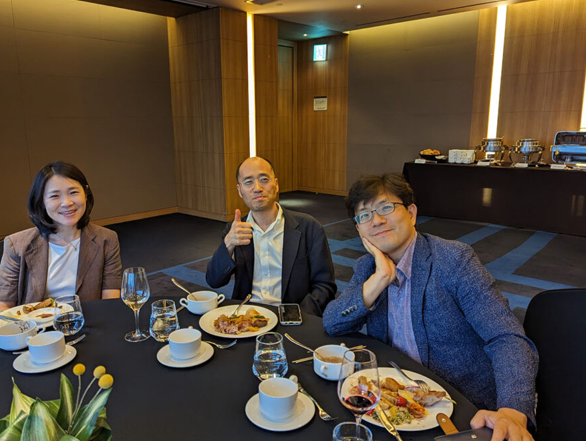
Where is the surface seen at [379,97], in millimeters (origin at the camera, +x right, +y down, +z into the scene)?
(1813, -2592, 8856)

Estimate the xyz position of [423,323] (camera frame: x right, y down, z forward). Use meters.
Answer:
(0.47, 0.37, 1.54)

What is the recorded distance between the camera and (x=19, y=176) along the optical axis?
591 centimetres

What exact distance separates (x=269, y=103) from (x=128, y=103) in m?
2.50

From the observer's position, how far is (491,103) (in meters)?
7.46

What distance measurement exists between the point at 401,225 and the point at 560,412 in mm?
740

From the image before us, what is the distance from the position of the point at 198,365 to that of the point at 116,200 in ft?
21.1

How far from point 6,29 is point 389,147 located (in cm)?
692

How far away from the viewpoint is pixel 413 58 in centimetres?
824

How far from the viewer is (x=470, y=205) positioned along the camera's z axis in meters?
7.10

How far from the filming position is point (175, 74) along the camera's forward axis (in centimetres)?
748

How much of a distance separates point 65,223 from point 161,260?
130 inches

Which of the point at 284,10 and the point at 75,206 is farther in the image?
the point at 284,10

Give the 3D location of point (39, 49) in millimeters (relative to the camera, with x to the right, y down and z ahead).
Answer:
(-3717, -2506, 5925)

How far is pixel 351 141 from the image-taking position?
31.0ft

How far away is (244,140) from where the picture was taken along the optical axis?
7.35 m

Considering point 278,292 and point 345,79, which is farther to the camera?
point 345,79

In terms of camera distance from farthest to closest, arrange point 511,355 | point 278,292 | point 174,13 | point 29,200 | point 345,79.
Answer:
point 345,79, point 174,13, point 278,292, point 29,200, point 511,355

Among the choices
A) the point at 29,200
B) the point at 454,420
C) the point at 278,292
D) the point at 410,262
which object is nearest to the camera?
the point at 454,420

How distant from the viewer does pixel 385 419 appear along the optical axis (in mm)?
1063

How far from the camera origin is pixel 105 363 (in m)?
1.33

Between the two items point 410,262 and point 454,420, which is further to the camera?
point 410,262

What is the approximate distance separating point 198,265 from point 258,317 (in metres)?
3.62
